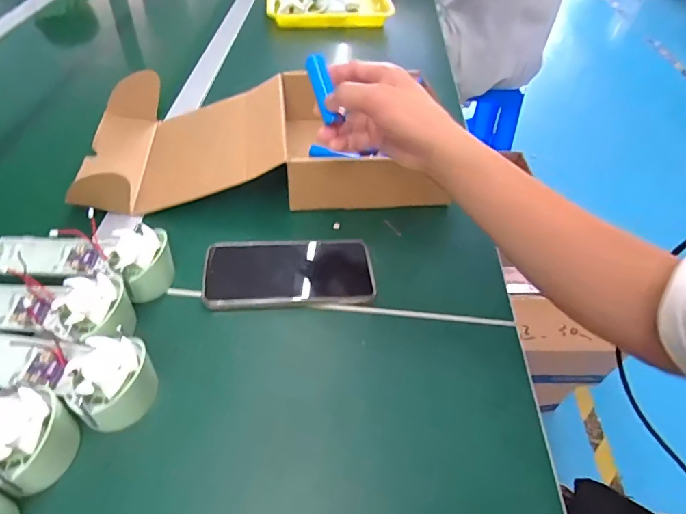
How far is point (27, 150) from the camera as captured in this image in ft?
5.659

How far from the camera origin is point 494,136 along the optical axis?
1.848m

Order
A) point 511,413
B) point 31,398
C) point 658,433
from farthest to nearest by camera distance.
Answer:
point 658,433 → point 511,413 → point 31,398

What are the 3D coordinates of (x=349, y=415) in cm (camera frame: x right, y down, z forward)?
(0.6, 15.5, 44.2)

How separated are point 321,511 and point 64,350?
0.258 metres

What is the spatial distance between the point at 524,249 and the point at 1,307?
449 millimetres

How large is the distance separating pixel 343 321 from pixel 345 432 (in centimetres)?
10.5

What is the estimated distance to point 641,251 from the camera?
0.369 metres

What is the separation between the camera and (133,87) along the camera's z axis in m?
0.594

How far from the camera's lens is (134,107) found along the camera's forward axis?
0.604m

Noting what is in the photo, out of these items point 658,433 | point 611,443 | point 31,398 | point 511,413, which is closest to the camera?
point 31,398

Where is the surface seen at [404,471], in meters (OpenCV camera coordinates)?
(0.056, 0.199, 0.424)

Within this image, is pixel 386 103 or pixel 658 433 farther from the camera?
pixel 658 433

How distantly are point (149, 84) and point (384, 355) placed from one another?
18.81 inches

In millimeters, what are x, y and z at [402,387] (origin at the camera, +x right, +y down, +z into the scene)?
(57, 128, 448)

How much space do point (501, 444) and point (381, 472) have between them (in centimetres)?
11.2

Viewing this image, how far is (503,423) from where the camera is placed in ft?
1.393

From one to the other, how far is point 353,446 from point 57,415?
10.06 inches

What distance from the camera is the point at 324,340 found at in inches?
17.85

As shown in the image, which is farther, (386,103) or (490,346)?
(490,346)

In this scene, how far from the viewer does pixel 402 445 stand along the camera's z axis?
0.433 m

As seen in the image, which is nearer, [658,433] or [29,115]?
[658,433]

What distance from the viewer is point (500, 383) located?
1.409 ft
